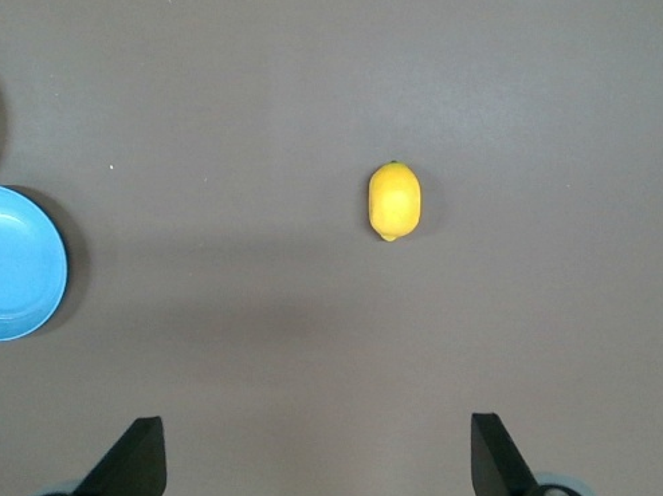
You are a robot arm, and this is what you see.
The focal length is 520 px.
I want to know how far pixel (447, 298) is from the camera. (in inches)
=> 26in or so.
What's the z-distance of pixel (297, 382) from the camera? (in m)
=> Roughly 0.68m from the viewpoint.
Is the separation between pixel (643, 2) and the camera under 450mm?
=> no
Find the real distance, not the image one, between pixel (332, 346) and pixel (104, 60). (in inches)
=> approx 18in
